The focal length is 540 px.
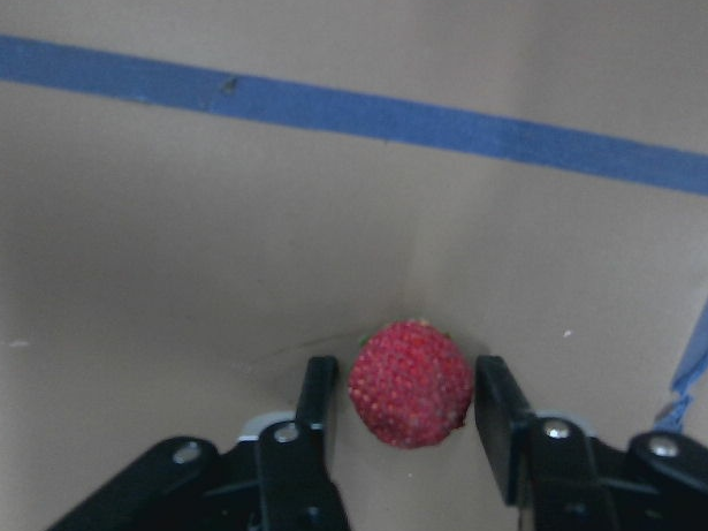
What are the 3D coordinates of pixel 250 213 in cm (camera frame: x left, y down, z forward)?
(2.6, -1.3, 13.4)

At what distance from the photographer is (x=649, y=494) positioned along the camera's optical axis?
3.82 inches

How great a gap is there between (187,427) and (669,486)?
121 millimetres

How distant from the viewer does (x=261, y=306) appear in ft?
0.470

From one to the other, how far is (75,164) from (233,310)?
0.170 ft

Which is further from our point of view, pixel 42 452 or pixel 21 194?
pixel 42 452

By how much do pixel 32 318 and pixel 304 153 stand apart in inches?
3.33

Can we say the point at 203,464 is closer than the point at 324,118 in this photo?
Yes

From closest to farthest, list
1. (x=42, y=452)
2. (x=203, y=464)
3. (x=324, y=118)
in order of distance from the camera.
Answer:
(x=203, y=464), (x=324, y=118), (x=42, y=452)

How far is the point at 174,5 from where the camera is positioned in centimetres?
11.8

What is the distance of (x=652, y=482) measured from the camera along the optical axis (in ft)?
0.325

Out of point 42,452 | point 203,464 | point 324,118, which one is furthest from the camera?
point 42,452

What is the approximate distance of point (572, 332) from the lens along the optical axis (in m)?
0.147

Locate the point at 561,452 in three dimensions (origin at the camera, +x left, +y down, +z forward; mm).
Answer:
(-41, 37, 105)

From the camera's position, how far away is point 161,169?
13.0 cm

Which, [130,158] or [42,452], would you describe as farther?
[42,452]

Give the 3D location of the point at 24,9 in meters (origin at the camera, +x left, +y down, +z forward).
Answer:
(0.072, -0.056, 0.118)

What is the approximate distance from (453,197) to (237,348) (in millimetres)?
70

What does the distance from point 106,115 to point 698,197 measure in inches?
5.74

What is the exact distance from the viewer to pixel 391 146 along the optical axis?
12.9cm

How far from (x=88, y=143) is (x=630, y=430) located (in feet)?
0.550

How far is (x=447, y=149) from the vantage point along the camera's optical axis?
12.9 centimetres

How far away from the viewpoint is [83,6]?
4.62 inches
